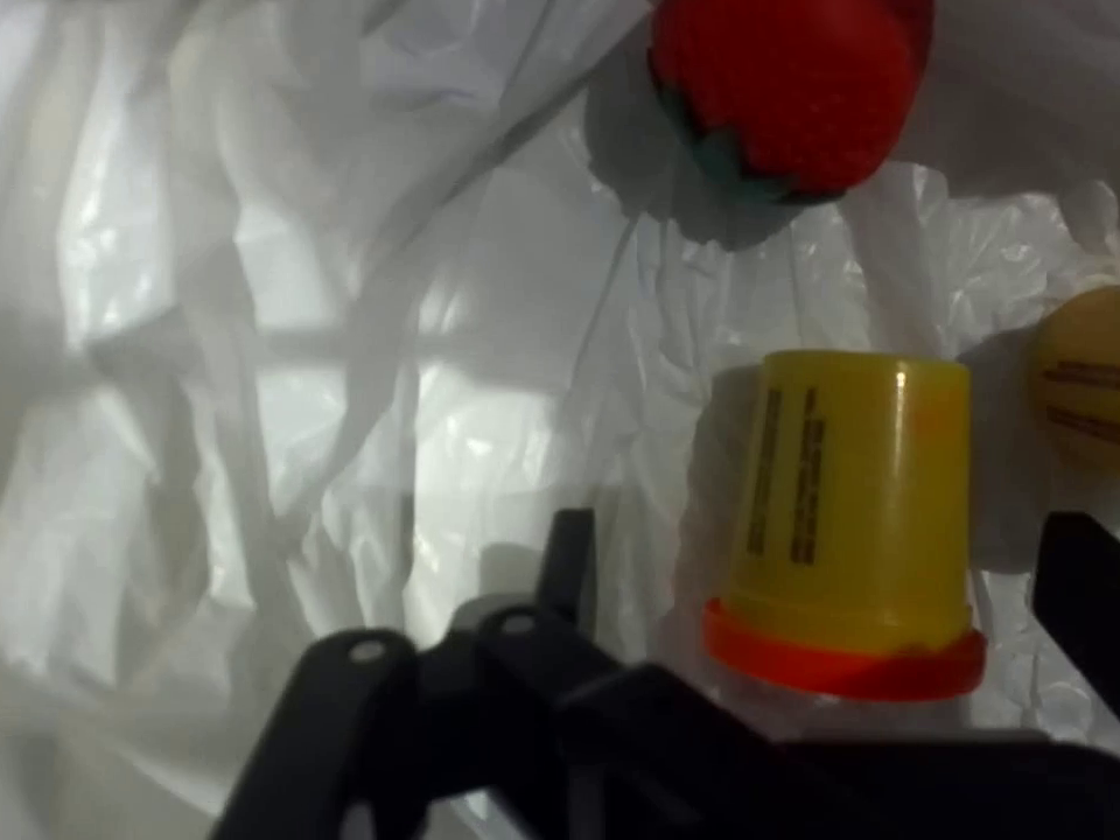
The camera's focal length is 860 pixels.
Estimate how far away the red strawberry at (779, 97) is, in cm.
14.0
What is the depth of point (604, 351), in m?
0.171
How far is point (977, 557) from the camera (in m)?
0.188
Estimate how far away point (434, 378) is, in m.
0.169
